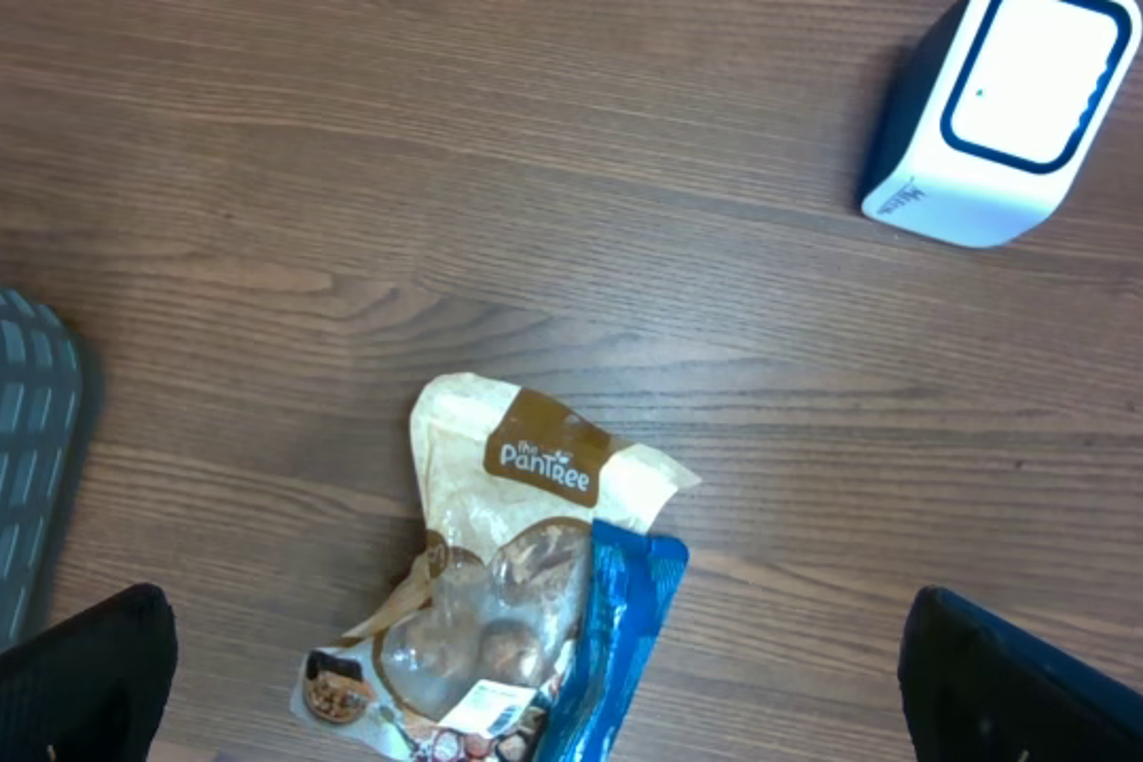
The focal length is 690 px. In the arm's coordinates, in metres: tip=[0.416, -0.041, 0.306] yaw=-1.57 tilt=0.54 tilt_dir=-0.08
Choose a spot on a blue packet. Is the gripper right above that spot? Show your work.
Blue packet: pixel (640, 561)
Spot straight below the gripper: (500, 491)
Error right in the image: about 0.077 m
Error up in the image: about -0.039 m
Image right, in the arm's axes = (cos(yaw), sin(yaw)) = (cos(-1.57), sin(-1.57)) = (0.001, -1.000)
Image up, in the arm's axes = (-sin(yaw), cos(yaw)) = (1.000, 0.001)
Move = error right * image right + error up * image up = 0.077 * (0.001, -1.000) + (-0.039) * (1.000, 0.001) = (-0.039, -0.077) m
New position = tip + move = (0.416, -0.041) + (-0.039, -0.077) = (0.377, -0.118) m
Length of the move = sqrt((-0.039)^2 + (-0.077)^2) = 0.086 m
Lined up (within 0.02 m)? 0.086 >= 0.02, so no
